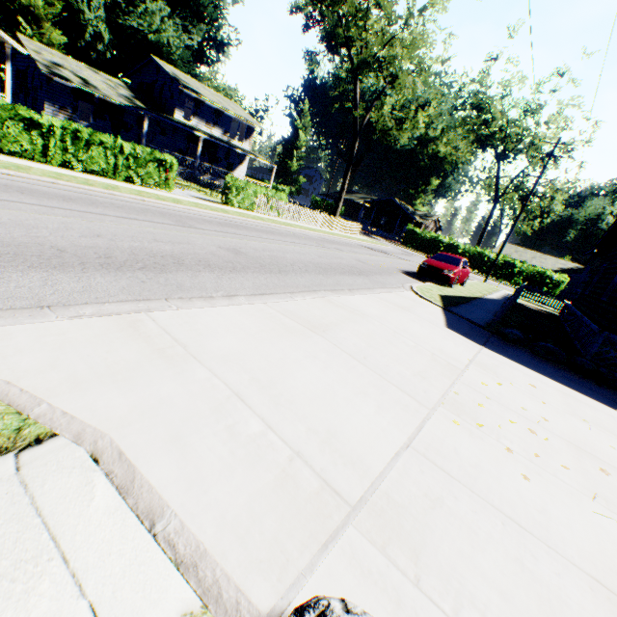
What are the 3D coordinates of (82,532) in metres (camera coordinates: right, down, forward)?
(-1.16, 1.15, 1.58)

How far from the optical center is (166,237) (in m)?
7.85

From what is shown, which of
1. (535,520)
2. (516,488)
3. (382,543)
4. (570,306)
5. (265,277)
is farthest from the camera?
(570,306)

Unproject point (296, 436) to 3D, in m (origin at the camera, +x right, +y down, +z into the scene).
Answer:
(-0.11, 1.15, 2.78)

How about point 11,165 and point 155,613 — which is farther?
point 11,165

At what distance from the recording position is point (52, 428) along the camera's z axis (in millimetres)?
2045

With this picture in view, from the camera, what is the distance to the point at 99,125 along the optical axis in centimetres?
2656

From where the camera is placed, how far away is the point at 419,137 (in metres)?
64.9

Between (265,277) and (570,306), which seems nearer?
(265,277)

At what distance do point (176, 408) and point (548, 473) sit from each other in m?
4.08

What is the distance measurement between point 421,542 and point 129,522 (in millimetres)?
1949

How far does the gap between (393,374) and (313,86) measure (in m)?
89.5

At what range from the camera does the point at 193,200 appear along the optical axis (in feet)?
53.9

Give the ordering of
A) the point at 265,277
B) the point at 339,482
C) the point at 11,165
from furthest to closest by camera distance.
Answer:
the point at 11,165
the point at 265,277
the point at 339,482

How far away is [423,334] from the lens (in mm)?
6969

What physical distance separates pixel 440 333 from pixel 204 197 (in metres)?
18.6

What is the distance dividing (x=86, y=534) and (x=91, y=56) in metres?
59.7

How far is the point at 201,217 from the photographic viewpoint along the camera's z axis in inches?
496

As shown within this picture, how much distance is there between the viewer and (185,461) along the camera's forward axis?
2.19 m

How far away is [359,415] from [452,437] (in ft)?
3.90

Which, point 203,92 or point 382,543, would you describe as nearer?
point 382,543

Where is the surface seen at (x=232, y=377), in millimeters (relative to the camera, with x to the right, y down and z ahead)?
(-792, 722, 3230)

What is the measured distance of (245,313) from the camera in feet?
16.2
